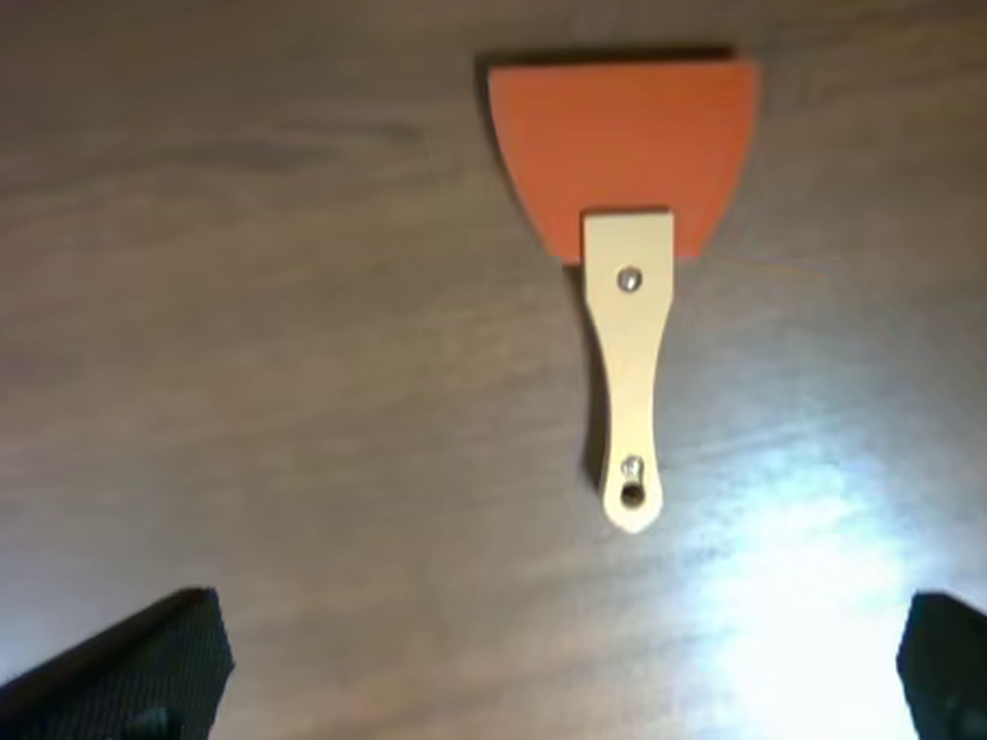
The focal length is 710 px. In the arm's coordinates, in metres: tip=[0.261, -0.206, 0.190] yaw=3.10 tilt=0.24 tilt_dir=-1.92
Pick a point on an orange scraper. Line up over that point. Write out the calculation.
Orange scraper: at (621, 133)
Spot straight below the gripper: (522, 355)
Gap right in the image: about 0.037 m
Gap up in the image: about 0.087 m
Image right, in the arm's axes = (cos(yaw), sin(yaw)) = (cos(3.10), sin(3.10)) = (-0.999, 0.042)
Image up, in the arm's axes = (-sin(yaw), cos(yaw)) = (-0.042, -0.999)
Move = gap right * image right + gap up * image up = 0.037 * (-0.999, 0.042) + 0.087 * (-0.042, -0.999) = (-0.041, -0.085) m
Goal = tip + move = (0.261, -0.206) + (-0.041, -0.085) = (0.220, -0.291) m
Distance to move = sqrt((-0.041)^2 + (-0.085)^2) = 0.094 m
Already lined up (within 0.02 m)? 0.094 >= 0.02, so no
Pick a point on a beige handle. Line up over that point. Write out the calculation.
Beige handle: at (627, 252)
Spot straight below the gripper: (522, 355)
Gap right in the image: about 0.040 m
Gap up in the image: about 0.043 m
Image right, in the arm's axes = (cos(yaw), sin(yaw)) = (cos(3.10), sin(3.10)) = (-0.999, 0.042)
Image up, in the arm's axes = (-sin(yaw), cos(yaw)) = (-0.042, -0.999)
Move = gap right * image right + gap up * image up = 0.040 * (-0.999, 0.042) + 0.043 * (-0.042, -0.999) = (-0.042, -0.041) m
Goal = tip + move = (0.261, -0.206) + (-0.042, -0.041) = (0.219, -0.247) m
Distance to move = sqrt((-0.042)^2 + (-0.041)^2) = 0.059 m
Already lined up (within 0.02 m)? 0.059 >= 0.02, so no
